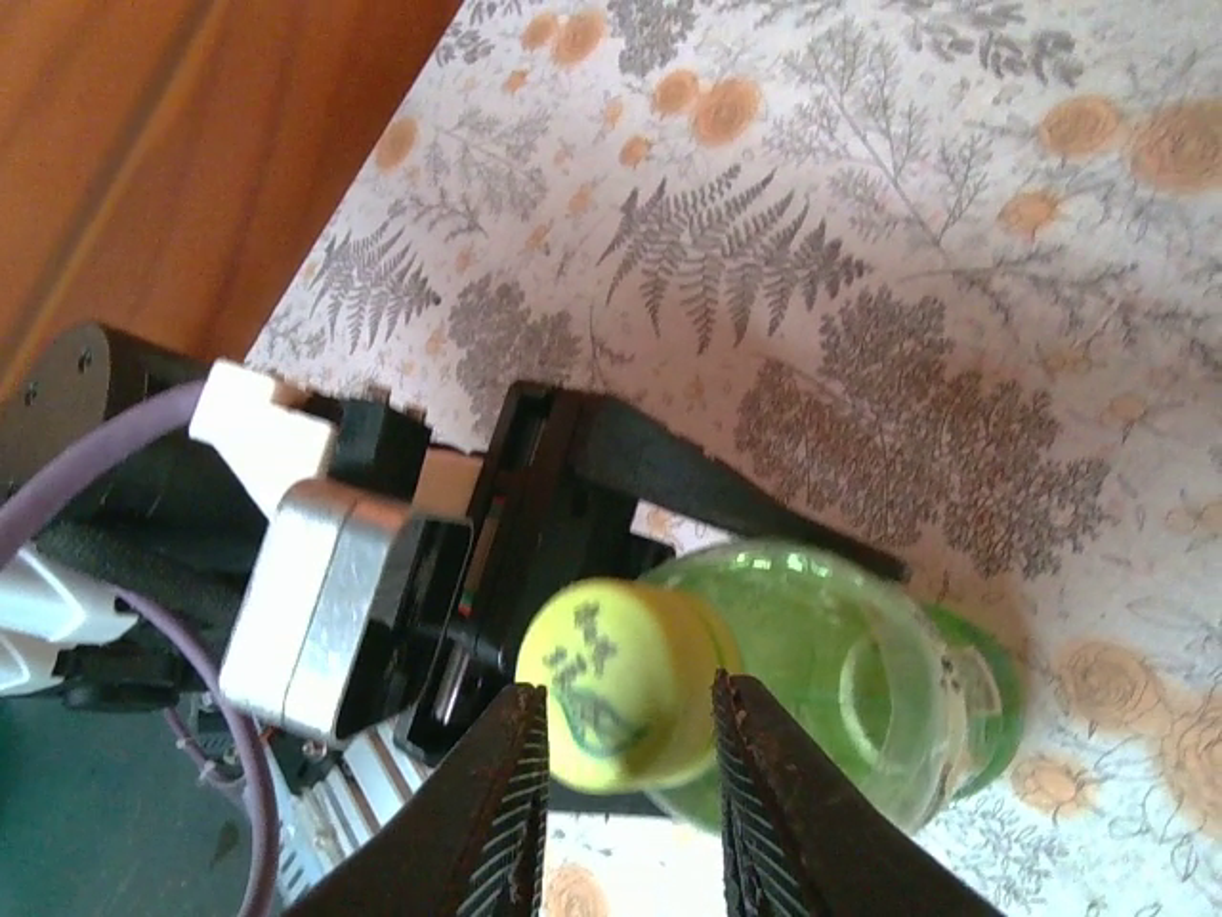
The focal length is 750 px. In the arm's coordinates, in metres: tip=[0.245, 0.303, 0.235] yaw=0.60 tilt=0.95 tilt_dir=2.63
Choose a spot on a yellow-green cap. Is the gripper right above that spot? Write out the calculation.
Yellow-green cap: at (625, 658)
Spot straight below the gripper: (646, 714)
Offset right in the picture: about -0.002 m
Offset up in the picture: about 0.008 m
Picture right, in the arm's axes = (cos(yaw), sin(yaw)) = (cos(0.60), sin(0.60)) = (0.825, 0.565)
Picture up, in the arm's axes = (-sin(yaw), cos(yaw)) = (-0.565, 0.825)
Move = offset right * picture right + offset up * picture up = -0.002 * (0.825, 0.565) + 0.008 * (-0.565, 0.825) = (-0.006, 0.005) m
Target = tip + move = (0.245, 0.303) + (-0.006, 0.005) = (0.239, 0.308) m
Distance to move = sqrt((-0.006)^2 + 0.005^2) = 0.008 m
Lined up (within 0.02 m)? 0.008 < 0.02, so yes
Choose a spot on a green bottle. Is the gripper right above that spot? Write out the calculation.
Green bottle: at (902, 688)
Spot straight below the gripper: (646, 714)
Offset right in the picture: about 0.019 m
Offset up in the picture: about 0.005 m
Picture right, in the arm's axes = (cos(yaw), sin(yaw)) = (cos(0.60), sin(0.60)) = (0.825, 0.565)
Picture up, in the arm's axes = (-sin(yaw), cos(yaw)) = (-0.565, 0.825)
Move = offset right * picture right + offset up * picture up = 0.019 * (0.825, 0.565) + 0.005 * (-0.565, 0.825) = (0.013, 0.015) m
Target = tip + move = (0.245, 0.303) + (0.013, 0.015) = (0.258, 0.318) m
Distance to move = sqrt(0.013^2 + 0.015^2) = 0.01985 m
Lined up (within 0.02 m)? 0.01985 < 0.02, so yes
